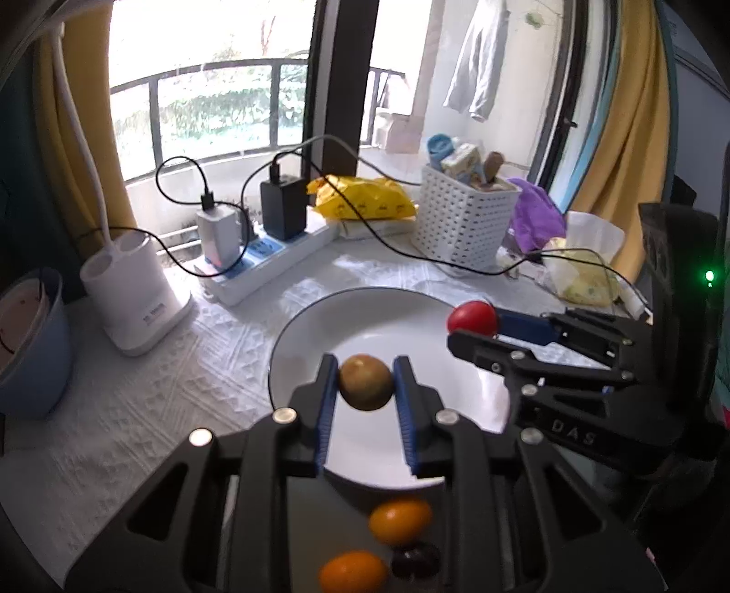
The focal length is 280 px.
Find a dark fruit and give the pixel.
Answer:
(416, 559)

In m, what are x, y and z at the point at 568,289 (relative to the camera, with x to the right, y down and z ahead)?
(0.276, -0.007, 0.301)

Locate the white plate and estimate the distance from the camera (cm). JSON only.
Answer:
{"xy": [365, 315], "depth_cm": 24.9}

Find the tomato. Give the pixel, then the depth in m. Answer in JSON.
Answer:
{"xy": [471, 317], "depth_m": 0.162}

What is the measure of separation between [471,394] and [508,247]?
0.29m

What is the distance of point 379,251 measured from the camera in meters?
0.35

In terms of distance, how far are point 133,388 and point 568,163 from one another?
5.385ft

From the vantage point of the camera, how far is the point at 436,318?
248mm

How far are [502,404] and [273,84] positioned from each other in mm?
1965

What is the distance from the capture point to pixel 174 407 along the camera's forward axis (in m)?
0.17

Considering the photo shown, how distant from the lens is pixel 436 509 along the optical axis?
0.448 feet

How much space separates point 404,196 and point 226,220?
236mm

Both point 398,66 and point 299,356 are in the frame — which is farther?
point 398,66

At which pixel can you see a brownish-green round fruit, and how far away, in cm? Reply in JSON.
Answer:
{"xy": [366, 382], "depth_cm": 10.5}

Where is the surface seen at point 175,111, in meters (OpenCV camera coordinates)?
(-1.087, -1.065, 1.083)

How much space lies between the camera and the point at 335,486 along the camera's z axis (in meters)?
0.15

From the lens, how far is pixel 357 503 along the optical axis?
13.9cm

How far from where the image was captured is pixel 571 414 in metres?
0.07

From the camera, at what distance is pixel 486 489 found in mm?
47

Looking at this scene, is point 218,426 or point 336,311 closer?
point 218,426

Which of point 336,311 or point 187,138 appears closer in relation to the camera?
point 336,311
